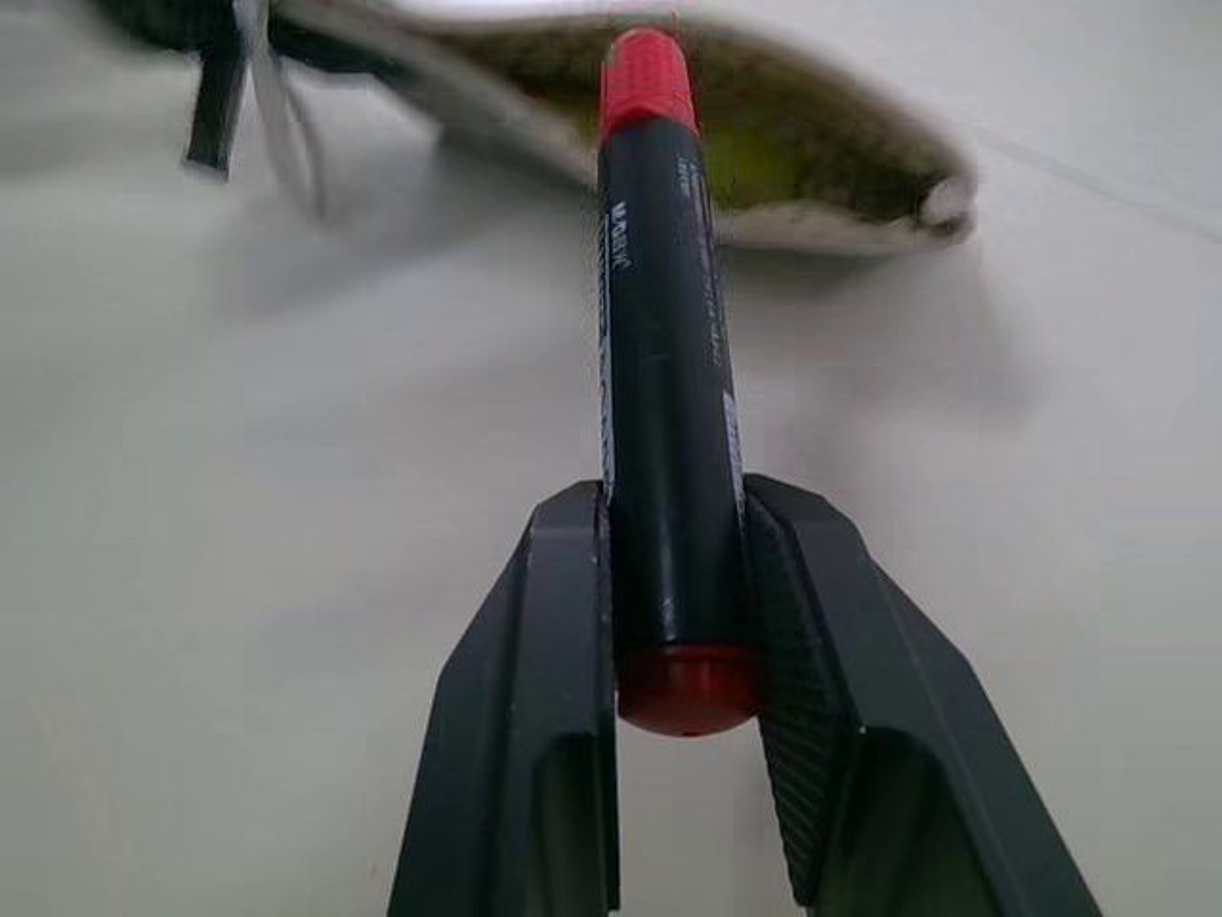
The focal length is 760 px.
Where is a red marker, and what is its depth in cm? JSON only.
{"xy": [673, 469], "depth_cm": 8.9}
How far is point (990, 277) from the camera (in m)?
0.232
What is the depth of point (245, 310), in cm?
21.6
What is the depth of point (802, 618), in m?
0.067
